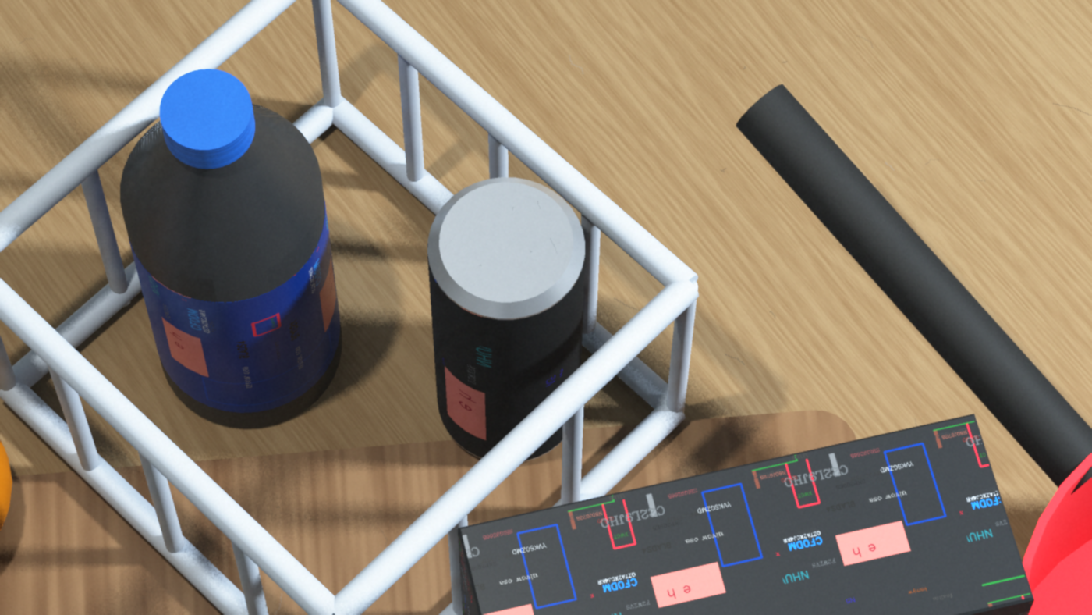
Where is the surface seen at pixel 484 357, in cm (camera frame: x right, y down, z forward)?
(-2.1, 1.7, 107.8)

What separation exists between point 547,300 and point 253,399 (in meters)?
0.15

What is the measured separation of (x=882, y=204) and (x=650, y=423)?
133mm

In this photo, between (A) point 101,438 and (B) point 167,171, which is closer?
(B) point 167,171

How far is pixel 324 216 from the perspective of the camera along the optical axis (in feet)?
3.56

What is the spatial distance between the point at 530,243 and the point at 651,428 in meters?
0.13

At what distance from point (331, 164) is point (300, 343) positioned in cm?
11.8

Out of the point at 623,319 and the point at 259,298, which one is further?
the point at 623,319

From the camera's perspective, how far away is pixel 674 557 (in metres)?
0.92

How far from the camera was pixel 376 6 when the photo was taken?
111.4 cm

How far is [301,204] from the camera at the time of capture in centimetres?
106.0

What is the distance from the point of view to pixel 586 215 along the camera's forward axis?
42.68 inches

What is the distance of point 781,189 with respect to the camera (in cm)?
121.6

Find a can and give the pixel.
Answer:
(504, 307)

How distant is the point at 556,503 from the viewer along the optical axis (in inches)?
45.22

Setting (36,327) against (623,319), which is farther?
(623,319)

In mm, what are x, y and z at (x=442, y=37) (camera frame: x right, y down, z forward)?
(-41, -106, 1244)

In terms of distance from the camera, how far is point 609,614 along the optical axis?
91.2 centimetres
